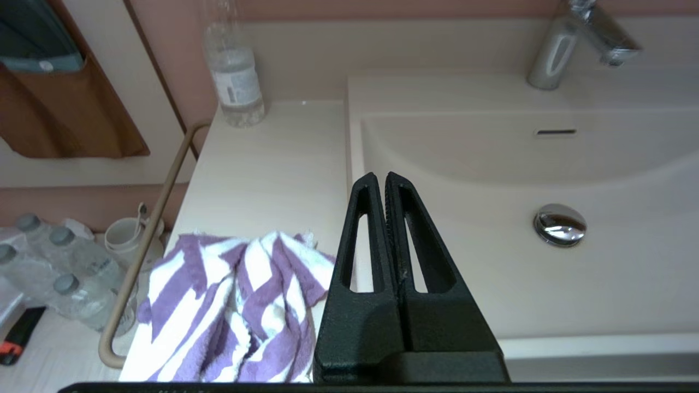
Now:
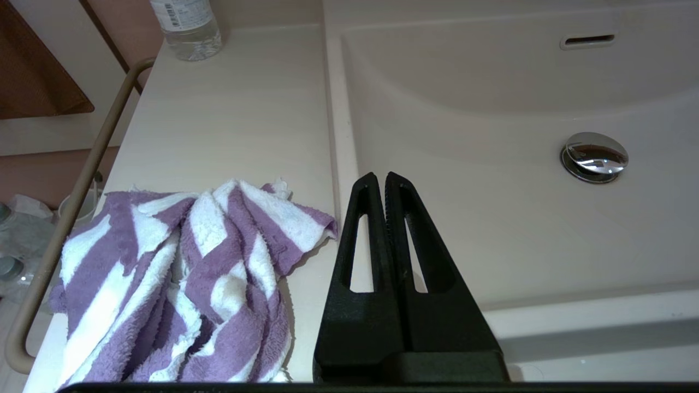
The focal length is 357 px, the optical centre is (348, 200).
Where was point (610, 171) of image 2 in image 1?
[573, 237]
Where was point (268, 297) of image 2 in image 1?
[300, 322]
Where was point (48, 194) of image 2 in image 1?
[97, 220]
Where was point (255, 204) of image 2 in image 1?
[291, 251]
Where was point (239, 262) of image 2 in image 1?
[280, 294]
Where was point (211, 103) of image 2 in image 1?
[255, 164]
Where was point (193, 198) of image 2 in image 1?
[246, 244]
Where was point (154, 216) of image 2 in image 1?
[218, 256]
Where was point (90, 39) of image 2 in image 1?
[160, 103]
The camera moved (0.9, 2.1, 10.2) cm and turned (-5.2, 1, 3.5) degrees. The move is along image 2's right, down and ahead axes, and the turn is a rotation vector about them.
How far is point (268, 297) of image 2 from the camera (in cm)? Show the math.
In image 1: (300, 322)
Lens distortion: small
With the camera's turn undone = (300, 322) rotated by (5.2, -1, -3.5) degrees = (301, 290)
Shift in x = 301 − 268 = 33 px
Pixels from centre = 301 − 348 = -47 px
Depth = (focal length × move right − pixels from centre × move ahead) ÷ shift = (357 × 0.9 − (-47) × 10.2) ÷ 33 = (321.3 − (-479.4)) ÷ 33 = 800.7 ÷ 33 = 24.3 cm
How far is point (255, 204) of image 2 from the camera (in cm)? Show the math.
In image 1: (291, 251)
Lens distortion: small
With the camera's turn undone = (291, 251) rotated by (5.2, -1, -3.5) degrees = (287, 222)
Shift in x = 287 − 255 = 32 px
Pixels from centre = 287 − 348 = -61 px
Depth = (focal length × move right − pixels from centre × move ahead) ÷ shift = (357 × 0.9 − (-61) × 10.2) ÷ 32 = (321.3 − (-622.2)) ÷ 32 = 943.5 ÷ 32 = 29.5 cm
